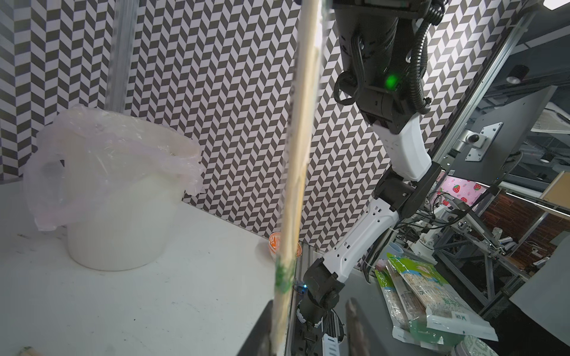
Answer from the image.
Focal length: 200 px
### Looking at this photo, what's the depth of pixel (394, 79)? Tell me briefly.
Looks like 237 mm.

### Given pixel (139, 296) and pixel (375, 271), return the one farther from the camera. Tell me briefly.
pixel (375, 271)

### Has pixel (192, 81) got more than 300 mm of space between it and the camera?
yes

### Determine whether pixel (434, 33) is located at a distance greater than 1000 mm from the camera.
no

